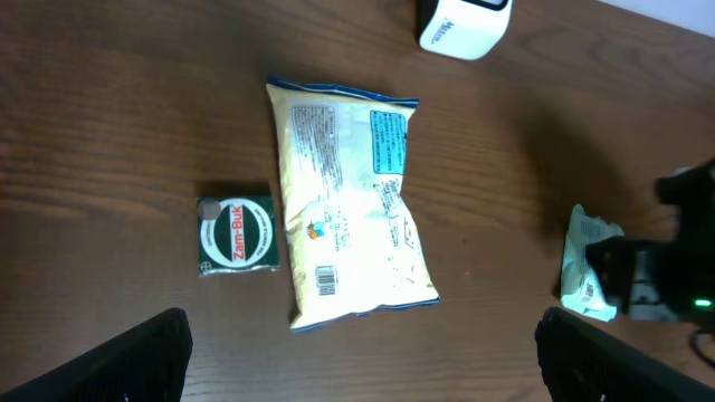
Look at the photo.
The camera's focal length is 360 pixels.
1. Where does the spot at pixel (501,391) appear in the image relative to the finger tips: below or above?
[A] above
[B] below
B
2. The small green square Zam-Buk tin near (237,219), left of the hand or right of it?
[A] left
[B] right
A
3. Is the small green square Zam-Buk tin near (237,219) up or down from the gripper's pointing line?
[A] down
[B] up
A
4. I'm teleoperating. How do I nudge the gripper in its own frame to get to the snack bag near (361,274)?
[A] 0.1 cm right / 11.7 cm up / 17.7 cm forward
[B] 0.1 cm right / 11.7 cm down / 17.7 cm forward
B
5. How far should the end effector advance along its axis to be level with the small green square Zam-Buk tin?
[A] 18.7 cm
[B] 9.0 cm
A
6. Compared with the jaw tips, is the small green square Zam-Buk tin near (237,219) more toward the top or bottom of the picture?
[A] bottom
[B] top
B
